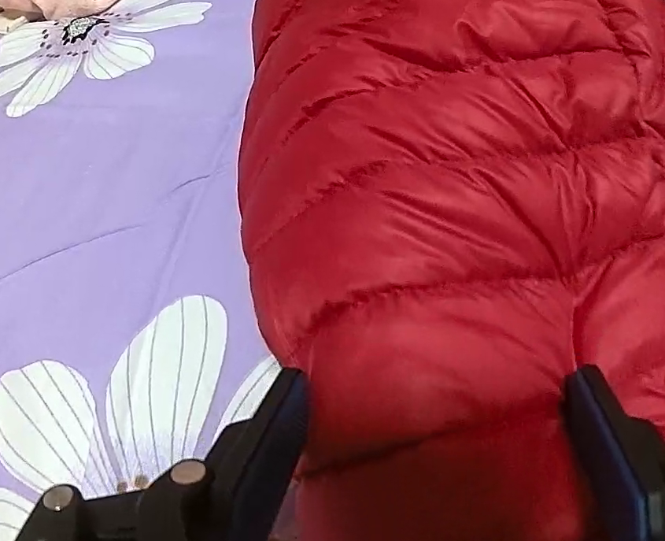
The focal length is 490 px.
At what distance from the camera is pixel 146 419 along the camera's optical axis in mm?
194

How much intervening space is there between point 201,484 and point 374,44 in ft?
0.431

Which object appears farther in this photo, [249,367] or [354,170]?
[249,367]

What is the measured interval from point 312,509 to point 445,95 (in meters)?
0.115

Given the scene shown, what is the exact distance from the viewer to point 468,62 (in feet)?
0.419

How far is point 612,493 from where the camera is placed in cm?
7.0

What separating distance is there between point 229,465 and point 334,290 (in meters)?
0.053

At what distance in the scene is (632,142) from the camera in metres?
0.118

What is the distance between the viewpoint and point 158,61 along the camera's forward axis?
361mm

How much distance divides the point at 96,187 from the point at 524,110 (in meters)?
0.256

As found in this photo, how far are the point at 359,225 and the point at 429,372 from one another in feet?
0.137

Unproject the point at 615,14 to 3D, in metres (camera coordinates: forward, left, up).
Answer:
(0.123, -0.089, 0.086)

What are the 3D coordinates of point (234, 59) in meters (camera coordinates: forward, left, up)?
(0.360, 0.086, 0.166)

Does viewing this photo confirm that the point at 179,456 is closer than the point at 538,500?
No

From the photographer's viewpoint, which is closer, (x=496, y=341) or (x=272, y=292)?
(x=496, y=341)

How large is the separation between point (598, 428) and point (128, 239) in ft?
0.797

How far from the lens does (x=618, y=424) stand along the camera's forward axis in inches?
3.03

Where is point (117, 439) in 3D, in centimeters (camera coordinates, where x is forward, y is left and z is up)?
(18.8, 9.7, -7.2)

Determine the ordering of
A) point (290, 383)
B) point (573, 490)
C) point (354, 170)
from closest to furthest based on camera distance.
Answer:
point (573, 490) → point (290, 383) → point (354, 170)

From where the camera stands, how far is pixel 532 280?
0.369 ft

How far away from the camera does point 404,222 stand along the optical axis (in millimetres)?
119

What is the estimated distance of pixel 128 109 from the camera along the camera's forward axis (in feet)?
1.059

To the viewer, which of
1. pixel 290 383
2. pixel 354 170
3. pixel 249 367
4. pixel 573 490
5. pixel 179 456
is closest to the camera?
pixel 573 490
